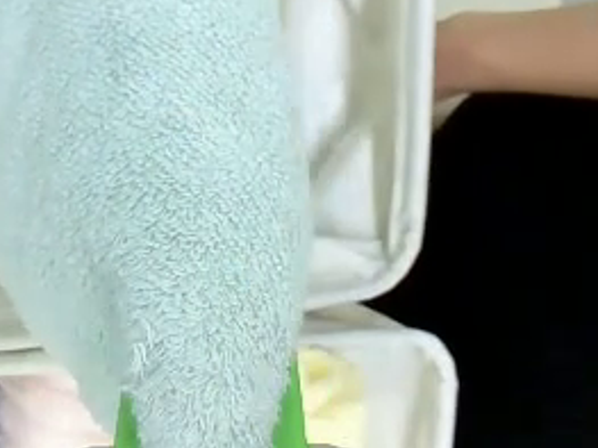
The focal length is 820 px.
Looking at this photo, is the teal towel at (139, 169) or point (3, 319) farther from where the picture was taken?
point (3, 319)

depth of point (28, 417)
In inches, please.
13.1 inches

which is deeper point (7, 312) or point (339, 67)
point (339, 67)

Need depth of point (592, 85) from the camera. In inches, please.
17.7 inches

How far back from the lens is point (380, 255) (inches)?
14.5 inches

